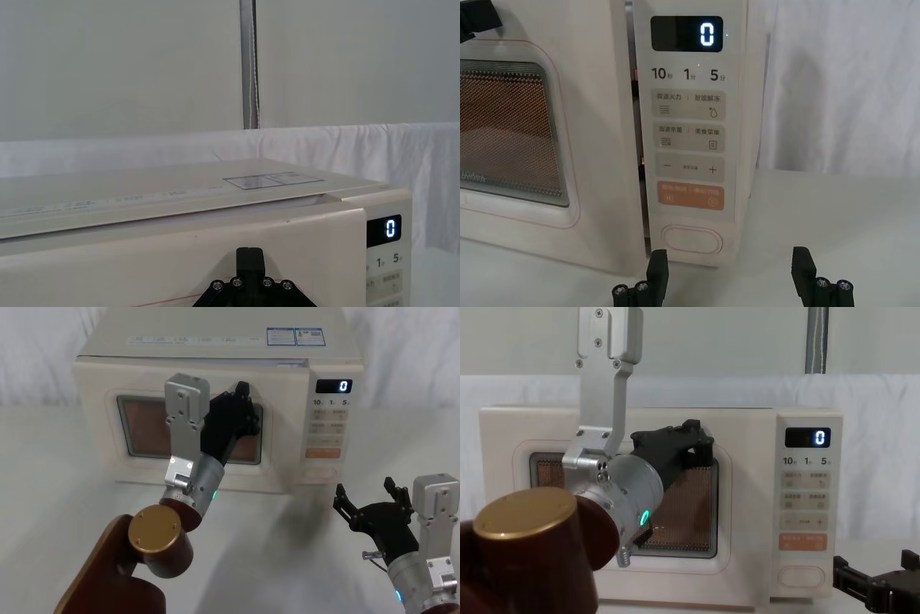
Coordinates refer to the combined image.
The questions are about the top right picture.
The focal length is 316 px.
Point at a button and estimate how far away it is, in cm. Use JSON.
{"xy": [692, 241], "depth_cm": 29.0}
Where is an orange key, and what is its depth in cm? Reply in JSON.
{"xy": [690, 193], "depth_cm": 27.1}
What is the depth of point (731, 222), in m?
0.277
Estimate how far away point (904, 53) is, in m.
0.506
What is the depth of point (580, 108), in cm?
23.6
